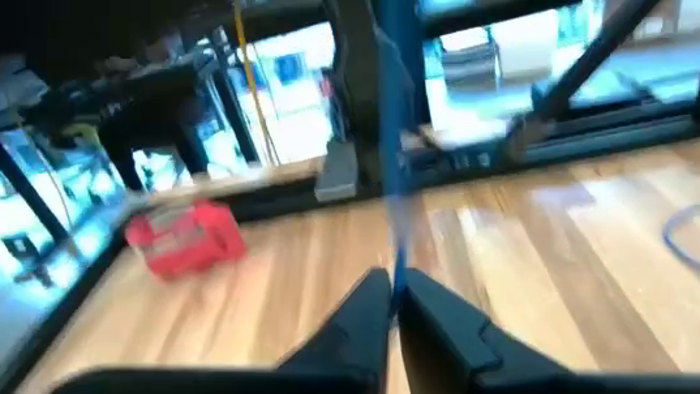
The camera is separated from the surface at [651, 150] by 46 cm.
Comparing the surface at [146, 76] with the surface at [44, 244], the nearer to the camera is the surface at [146, 76].
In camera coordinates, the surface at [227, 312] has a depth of 41 cm.
